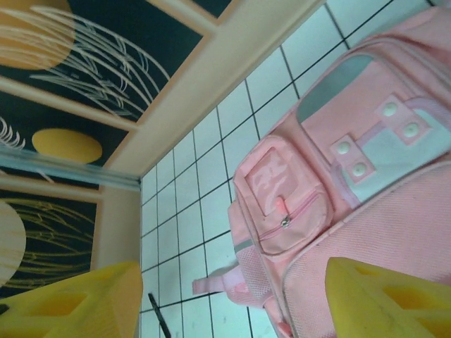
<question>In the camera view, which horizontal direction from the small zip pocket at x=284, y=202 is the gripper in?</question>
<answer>left</answer>
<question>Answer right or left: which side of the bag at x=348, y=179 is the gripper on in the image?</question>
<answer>left</answer>
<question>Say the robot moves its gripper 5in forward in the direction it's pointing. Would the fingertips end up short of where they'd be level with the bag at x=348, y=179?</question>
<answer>Yes.</answer>
